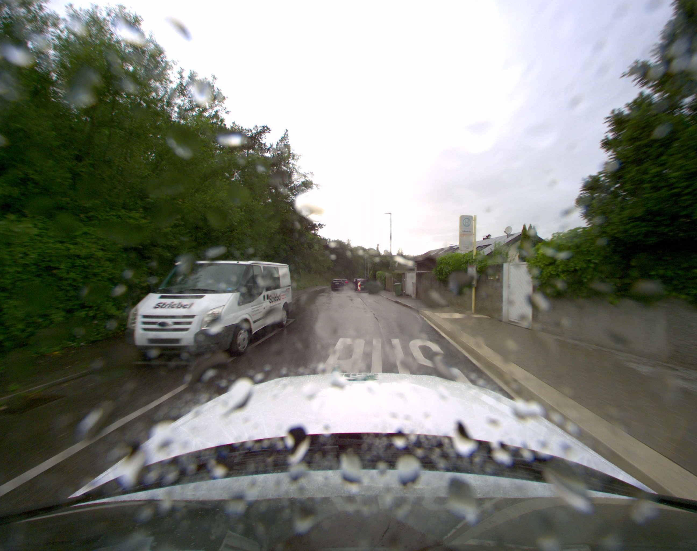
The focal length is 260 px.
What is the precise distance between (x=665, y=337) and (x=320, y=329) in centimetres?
697

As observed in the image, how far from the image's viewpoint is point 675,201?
330 centimetres

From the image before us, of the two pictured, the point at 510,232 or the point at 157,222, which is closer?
the point at 157,222

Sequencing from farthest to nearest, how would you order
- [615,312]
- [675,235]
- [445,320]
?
1. [445,320]
2. [615,312]
3. [675,235]

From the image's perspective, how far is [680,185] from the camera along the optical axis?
3130 mm

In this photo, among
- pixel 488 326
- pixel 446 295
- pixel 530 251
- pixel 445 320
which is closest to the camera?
pixel 530 251

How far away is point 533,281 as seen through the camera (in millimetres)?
6961

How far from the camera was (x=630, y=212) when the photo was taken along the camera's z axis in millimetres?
3803

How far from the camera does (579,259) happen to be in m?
5.12

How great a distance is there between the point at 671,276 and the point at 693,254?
413mm

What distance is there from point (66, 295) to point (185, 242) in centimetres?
366

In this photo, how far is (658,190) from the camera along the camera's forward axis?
3.36m

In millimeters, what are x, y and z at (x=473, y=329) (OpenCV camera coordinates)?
(3047, 1380, 6620)

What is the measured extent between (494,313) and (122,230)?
436 inches

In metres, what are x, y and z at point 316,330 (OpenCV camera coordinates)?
(-1.07, 1.62, 7.60)

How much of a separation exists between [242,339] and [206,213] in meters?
6.29

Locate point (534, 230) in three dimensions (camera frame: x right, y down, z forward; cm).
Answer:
(1418, -336, 2043)

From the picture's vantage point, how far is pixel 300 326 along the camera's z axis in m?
8.23

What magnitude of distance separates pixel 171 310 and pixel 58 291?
3282mm

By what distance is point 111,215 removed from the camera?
669cm

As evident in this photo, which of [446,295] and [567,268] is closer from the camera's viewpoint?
[567,268]

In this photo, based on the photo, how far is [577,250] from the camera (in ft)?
17.3
